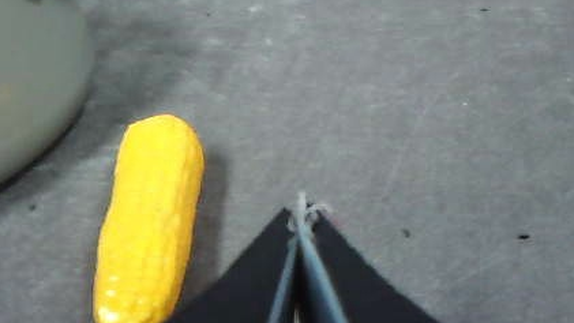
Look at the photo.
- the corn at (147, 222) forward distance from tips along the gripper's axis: 4.8 in
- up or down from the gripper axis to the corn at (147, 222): down
